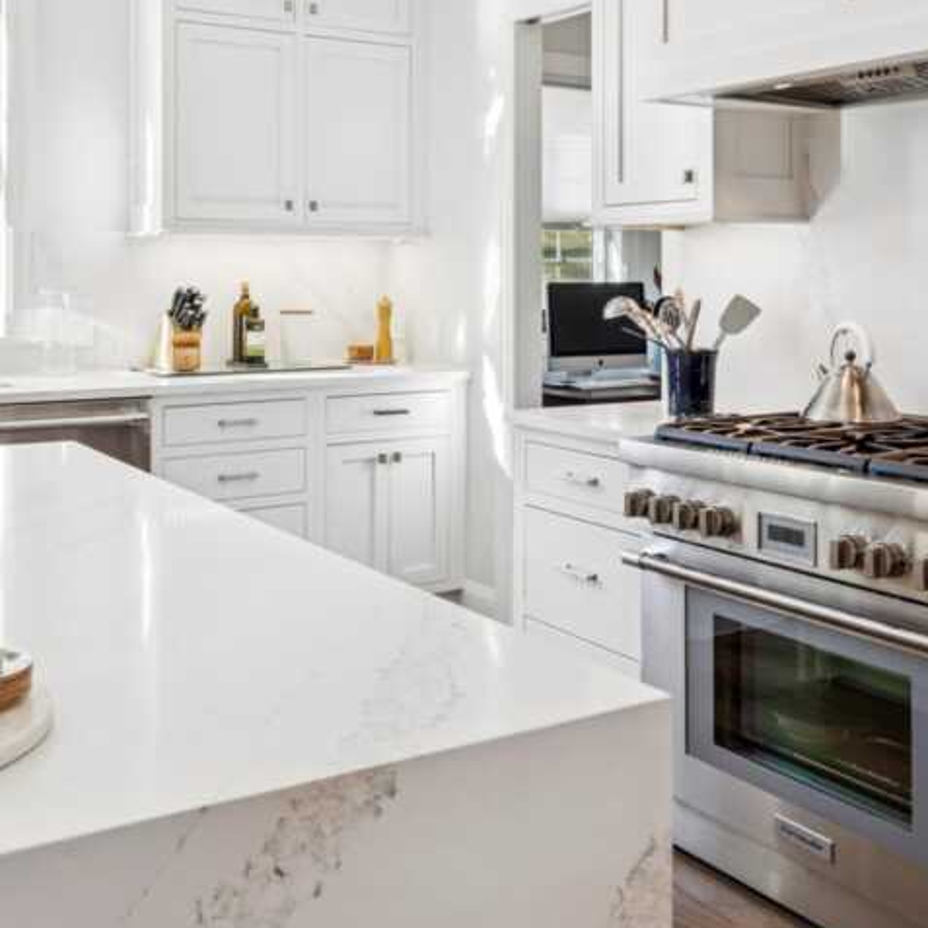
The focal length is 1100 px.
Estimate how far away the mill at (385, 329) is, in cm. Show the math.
Edge pixels: (384, 294), (384, 365)
Real size: about 29.0 cm
Apparent size = 365 - 294 = 71 px
Distance from the camera = focal length * real size / apparent size = 1100 * 29.0 / 71 = 449.3 cm
